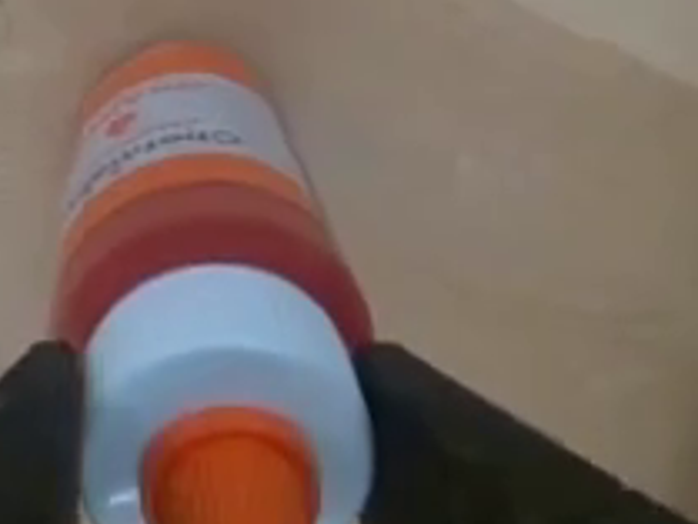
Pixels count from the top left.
How far into the scene is the surface at (121,145), counting from the camera (metres)?
Answer: 0.129
Give me the direct distance from the surface at (168,302) to the surface at (482,255). (Unit: metres)
Answer: 0.111
dist the surface at (526,395) to the surface at (41,35) (metres)?
Answer: 0.113
Distance between the surface at (522,225) and the surface at (542,355) please
(Unit: metres)
Answer: 0.027
